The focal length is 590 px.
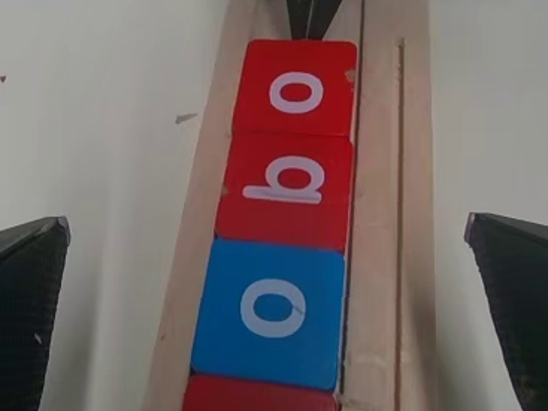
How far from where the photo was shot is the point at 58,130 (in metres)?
0.162

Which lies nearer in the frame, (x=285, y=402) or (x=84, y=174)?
(x=285, y=402)

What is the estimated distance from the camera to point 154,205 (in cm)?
14.6

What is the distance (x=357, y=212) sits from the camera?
0.129 m

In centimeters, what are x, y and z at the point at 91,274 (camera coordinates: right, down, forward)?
(-4.4, 1.7, 13.9)

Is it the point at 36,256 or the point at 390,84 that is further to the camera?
the point at 390,84

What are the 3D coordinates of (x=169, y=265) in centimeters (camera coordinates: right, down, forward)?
(-2.4, 1.4, 13.6)

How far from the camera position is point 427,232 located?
12.9 centimetres

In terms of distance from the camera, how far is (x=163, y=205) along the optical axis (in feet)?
0.478

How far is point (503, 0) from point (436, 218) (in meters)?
0.079

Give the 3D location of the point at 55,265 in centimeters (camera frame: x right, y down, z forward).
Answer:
(-3.8, 1.0, 10.0)

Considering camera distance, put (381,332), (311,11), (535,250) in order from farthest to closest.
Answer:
1. (311,11)
2. (381,332)
3. (535,250)

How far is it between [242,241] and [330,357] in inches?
1.15

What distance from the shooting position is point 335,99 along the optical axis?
13.9 centimetres

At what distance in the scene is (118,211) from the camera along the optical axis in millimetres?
147

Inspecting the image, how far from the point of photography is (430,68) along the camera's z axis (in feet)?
0.513

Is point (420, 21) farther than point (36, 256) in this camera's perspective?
Yes

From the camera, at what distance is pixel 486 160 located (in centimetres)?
14.3

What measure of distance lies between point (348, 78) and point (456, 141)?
0.030 meters

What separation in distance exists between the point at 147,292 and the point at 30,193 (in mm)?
46

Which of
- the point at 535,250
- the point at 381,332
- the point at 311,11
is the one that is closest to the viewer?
the point at 535,250

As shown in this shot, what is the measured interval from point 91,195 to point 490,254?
0.320ft

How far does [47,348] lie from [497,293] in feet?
0.239
